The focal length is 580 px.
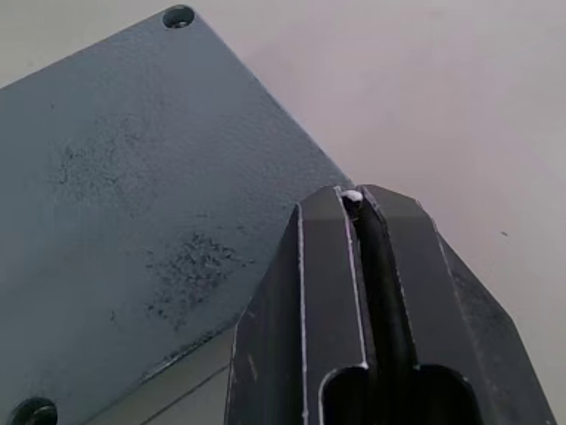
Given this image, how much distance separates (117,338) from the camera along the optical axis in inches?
3.83

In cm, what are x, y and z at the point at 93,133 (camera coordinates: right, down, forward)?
(-3.9, -1.6, 12.1)

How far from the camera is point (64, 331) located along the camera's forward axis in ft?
0.327

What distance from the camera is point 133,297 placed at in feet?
0.330

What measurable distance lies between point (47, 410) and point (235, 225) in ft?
0.140

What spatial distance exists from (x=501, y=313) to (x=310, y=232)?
0.031 m

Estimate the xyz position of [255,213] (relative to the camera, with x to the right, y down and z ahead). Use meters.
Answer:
(-0.005, 0.000, 0.105)

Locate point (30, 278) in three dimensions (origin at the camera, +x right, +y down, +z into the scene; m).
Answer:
(-0.045, 0.012, 0.106)

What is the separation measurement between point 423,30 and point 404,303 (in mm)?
161

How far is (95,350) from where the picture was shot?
0.318 feet

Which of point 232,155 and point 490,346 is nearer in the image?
point 490,346

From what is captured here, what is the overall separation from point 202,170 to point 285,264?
0.036 metres

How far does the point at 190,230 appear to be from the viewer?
0.106 meters

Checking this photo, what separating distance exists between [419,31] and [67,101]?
129mm

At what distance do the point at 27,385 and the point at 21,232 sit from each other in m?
0.029

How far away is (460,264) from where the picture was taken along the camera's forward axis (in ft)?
0.245

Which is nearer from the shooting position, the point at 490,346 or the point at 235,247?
the point at 490,346

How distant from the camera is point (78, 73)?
0.428ft

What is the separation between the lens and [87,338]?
9.8 cm

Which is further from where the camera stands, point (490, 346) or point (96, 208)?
point (96, 208)

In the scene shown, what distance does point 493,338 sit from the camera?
0.211ft
